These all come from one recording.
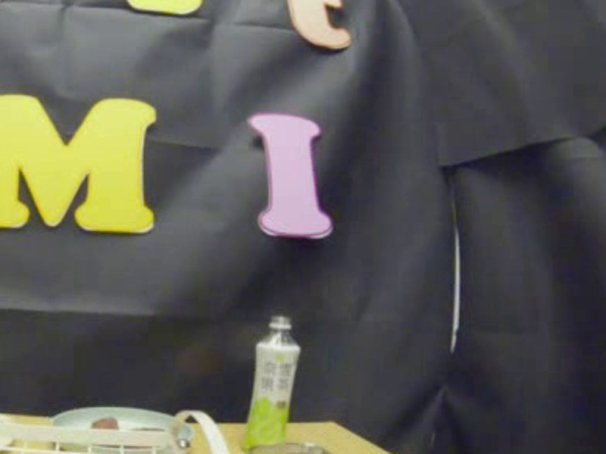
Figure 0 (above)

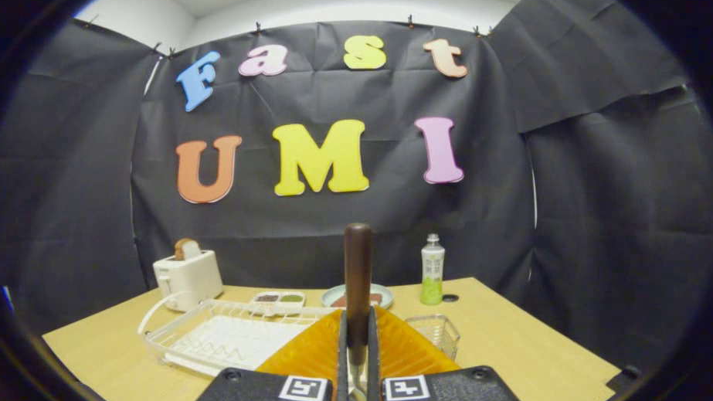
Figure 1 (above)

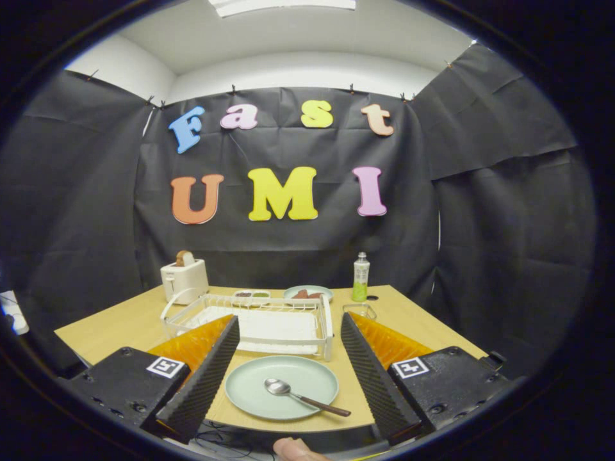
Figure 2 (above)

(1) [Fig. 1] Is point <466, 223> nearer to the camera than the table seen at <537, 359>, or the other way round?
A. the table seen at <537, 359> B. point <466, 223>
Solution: A
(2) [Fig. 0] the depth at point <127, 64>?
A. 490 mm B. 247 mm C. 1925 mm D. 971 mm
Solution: D
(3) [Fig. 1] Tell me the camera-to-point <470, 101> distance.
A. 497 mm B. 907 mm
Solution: B
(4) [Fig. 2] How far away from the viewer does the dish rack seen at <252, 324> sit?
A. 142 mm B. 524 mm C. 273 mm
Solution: B
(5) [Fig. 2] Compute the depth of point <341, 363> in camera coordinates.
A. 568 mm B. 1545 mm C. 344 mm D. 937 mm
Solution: C
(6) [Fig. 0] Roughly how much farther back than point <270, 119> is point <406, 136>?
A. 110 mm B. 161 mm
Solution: B
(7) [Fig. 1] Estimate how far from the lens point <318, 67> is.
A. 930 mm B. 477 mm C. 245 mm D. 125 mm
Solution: A
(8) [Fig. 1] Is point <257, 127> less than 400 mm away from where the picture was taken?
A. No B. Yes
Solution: A
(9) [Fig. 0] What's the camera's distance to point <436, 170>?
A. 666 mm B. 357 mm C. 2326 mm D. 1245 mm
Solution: D
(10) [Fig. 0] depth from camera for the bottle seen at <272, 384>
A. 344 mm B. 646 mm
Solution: B
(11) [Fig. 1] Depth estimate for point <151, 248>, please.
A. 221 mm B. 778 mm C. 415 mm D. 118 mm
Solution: B
